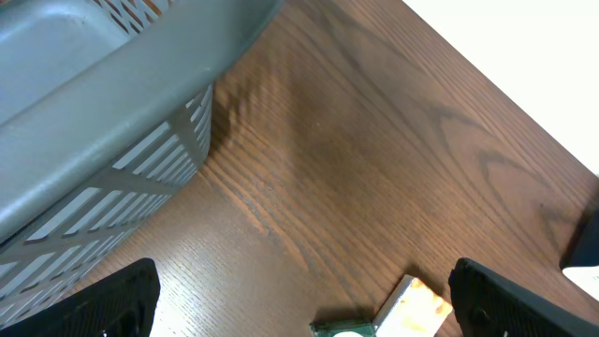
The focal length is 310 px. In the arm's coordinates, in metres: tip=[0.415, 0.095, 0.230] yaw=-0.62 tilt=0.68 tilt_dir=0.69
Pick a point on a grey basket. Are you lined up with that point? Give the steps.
Grey basket: pixel (105, 135)
Spot straight below the gripper: (254, 243)
Offset right in the image ≈ -0.054 m
Offset up in the image ≈ 0.038 m
Image right, in the arm's axes = (cos(yaw), sin(yaw)) = (cos(-0.62), sin(-0.62)) = (0.814, -0.581)
Image up, in the arm's axes = (-sin(yaw), cos(yaw)) = (0.581, 0.814)
Move = offset right × image right + offset up × image up = -0.054 × (0.814, -0.581) + 0.038 × (0.581, 0.814) = (-0.022, 0.062) m
Goal = tip + move = (0.415, 0.095) + (-0.022, 0.062) = (0.393, 0.157) m
Distance to move = √((-0.022)² + 0.062²) = 0.066 m
Lined up (within 0.02 m)? 0.066 ≥ 0.02, so no
